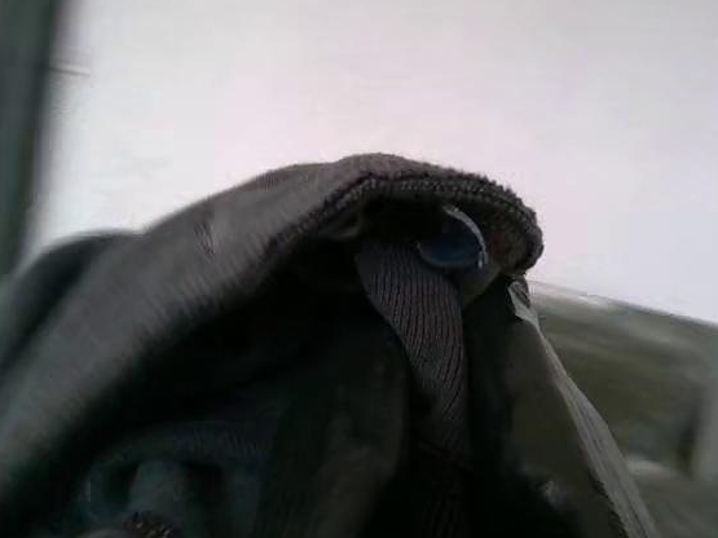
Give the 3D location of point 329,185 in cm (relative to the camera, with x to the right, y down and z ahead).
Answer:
(-0.4, -1.0, 6.6)

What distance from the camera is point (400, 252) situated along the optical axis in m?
0.074

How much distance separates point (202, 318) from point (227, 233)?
1.1 cm

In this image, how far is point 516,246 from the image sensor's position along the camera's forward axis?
78 mm

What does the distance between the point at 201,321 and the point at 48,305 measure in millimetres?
35

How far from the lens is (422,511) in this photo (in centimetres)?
6.3

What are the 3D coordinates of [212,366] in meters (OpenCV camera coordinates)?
(-0.021, 0.014, 0.078)

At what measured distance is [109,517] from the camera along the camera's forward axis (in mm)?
77

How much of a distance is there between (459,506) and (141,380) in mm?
45

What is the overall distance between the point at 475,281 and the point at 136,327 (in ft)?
0.152

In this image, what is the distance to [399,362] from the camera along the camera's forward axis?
0.067 meters

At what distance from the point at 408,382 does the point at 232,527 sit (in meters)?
0.034

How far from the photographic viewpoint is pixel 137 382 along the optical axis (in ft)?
0.235

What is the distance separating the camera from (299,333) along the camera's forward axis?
7.6 centimetres

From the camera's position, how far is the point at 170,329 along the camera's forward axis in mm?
66

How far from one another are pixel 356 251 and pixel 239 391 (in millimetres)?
29

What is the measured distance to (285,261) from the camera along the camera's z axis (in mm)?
67

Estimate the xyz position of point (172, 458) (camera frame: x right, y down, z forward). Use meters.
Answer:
(-0.028, 0.028, 0.079)
